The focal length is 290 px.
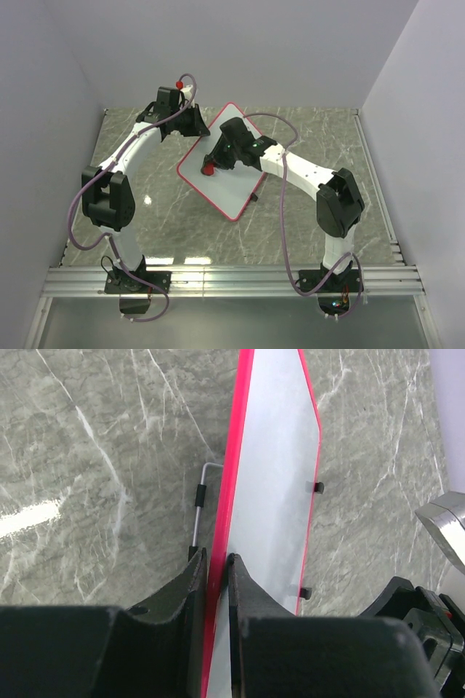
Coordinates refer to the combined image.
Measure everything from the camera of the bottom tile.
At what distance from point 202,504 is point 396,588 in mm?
220

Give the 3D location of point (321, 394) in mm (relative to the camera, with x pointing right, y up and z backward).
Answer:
(134, 195, -422)

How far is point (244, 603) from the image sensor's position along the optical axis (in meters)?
0.083

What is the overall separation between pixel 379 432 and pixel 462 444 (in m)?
0.276

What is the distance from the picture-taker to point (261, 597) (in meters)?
0.089

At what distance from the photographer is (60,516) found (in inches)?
10.68

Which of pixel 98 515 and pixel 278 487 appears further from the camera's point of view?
pixel 98 515

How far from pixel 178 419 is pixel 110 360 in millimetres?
86

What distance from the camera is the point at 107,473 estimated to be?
289 mm

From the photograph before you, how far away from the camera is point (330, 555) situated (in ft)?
1.467

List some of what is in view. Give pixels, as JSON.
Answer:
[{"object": "wire stand", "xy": [200, 498]}]

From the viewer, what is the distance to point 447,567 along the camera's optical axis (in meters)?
0.621

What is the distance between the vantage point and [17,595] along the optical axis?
0.258 m

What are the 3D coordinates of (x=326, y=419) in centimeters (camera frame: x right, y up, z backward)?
(14.4, 16.1, -42.9)

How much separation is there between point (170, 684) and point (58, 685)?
0.042 m

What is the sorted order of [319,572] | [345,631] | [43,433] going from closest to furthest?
[345,631], [43,433], [319,572]

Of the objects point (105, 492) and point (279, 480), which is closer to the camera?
point (279, 480)

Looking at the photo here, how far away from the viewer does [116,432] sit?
11.46 inches
